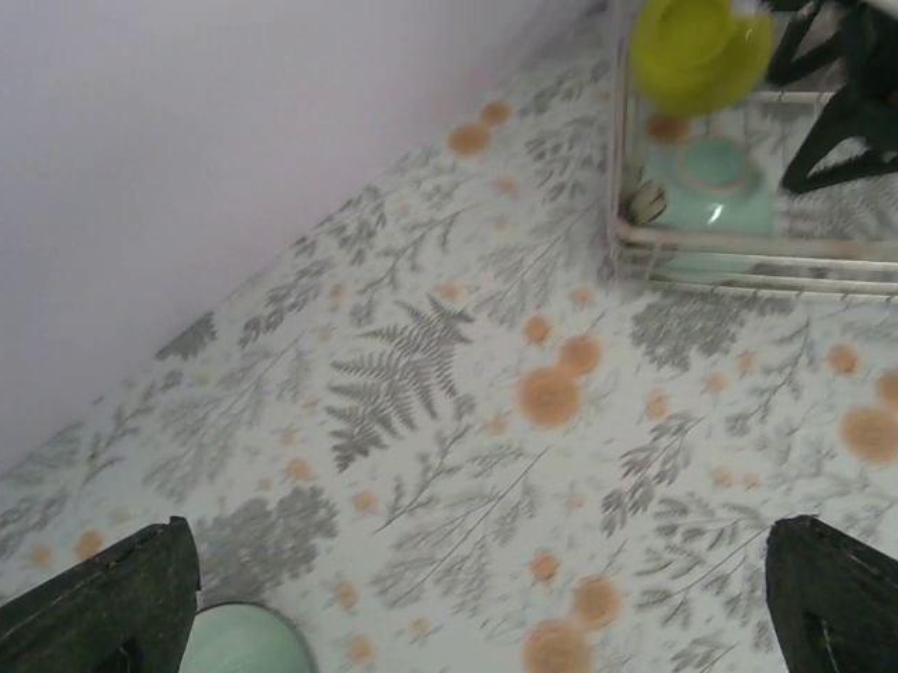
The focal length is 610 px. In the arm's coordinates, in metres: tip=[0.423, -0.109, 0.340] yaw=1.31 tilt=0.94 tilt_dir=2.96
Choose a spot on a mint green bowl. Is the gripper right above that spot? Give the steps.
Mint green bowl: at (243, 638)
Going straight down, the gripper lands at: (540, 636)
Error right in the image: about -0.195 m
Error up in the image: about -0.001 m
Image right, in the arm's axes = (cos(yaw), sin(yaw)) = (cos(1.31), sin(1.31)) = (0.258, 0.966)
Image up, in the arm's axes = (-sin(yaw), cos(yaw)) = (-0.966, 0.258)
Move = error right * image right + error up * image up = -0.195 * (0.258, 0.966) + (-0.001) * (-0.966, 0.258) = (-0.049, -0.189) m
Goal = tip + move = (0.423, -0.109) + (-0.049, -0.189) = (0.374, -0.298) m
Distance to move = sqrt((-0.049)^2 + (-0.189)^2) = 0.195 m
Lined up (within 0.02 m)? 0.195 >= 0.02, so no
